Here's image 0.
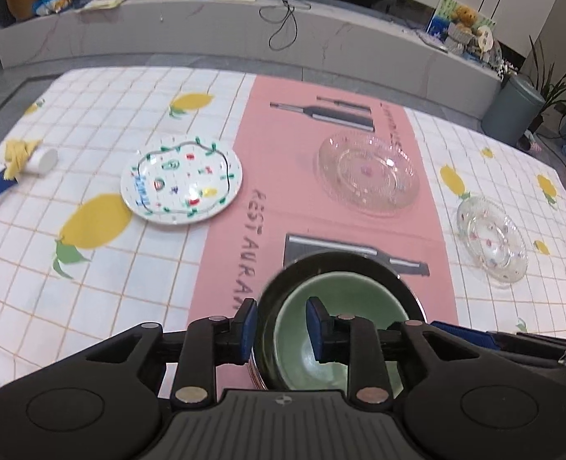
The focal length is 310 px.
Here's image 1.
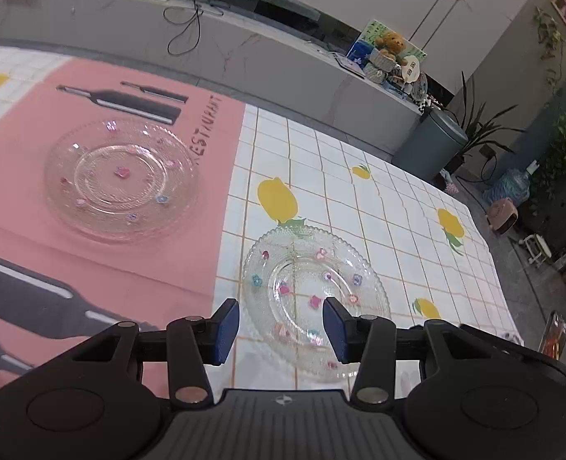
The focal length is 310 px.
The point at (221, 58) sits 123.4 centimeters from the camera.
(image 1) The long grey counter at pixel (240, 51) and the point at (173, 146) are 114.8 centimeters apart.
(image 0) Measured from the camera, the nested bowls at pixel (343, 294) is 20.4 centimeters away.
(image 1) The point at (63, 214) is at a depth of 21.1 centimeters.
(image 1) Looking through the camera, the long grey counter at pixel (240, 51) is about 121.6 centimeters away.
